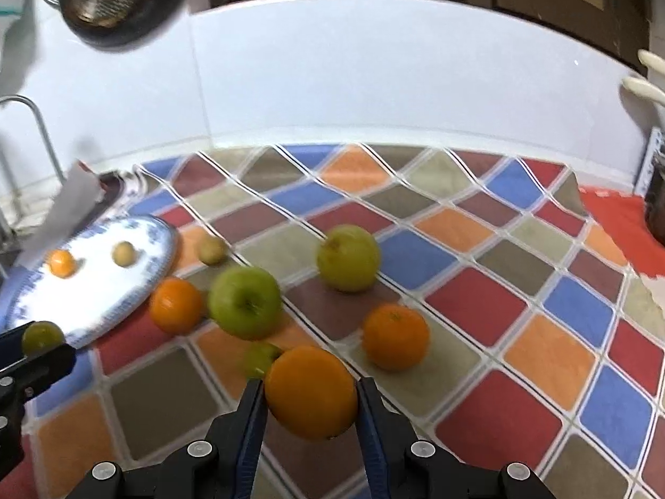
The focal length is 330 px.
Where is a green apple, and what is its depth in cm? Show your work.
Position in the image: (245, 298)
Endpoints: (242, 339), (248, 266)
Span in pixels = sqrt((248 - 242)^2 + (339 - 266)^2) = 73 px
Physical span ≈ 4.7 cm
Distance = focal length * physical span / span in pixels = 330 * 4.7 / 73 = 21.2 cm
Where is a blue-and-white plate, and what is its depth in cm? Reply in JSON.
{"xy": [88, 303], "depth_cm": 26.4}
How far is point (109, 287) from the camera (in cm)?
27.6
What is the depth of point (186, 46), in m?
0.32
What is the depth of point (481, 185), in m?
0.37
